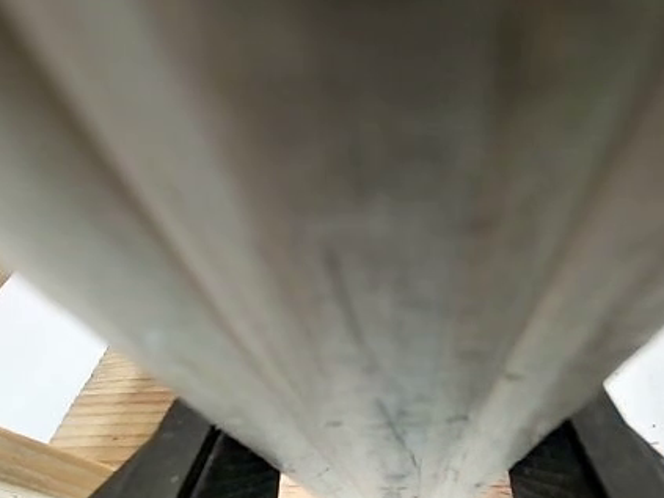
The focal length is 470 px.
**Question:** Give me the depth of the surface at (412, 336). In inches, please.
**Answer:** 2 inches

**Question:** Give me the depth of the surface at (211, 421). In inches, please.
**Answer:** 3 inches

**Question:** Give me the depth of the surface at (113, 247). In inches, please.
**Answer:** 2 inches

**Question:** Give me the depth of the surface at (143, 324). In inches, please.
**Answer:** 2 inches

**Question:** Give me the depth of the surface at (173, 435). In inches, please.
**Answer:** 3 inches

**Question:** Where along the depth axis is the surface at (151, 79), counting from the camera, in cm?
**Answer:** 4 centimetres

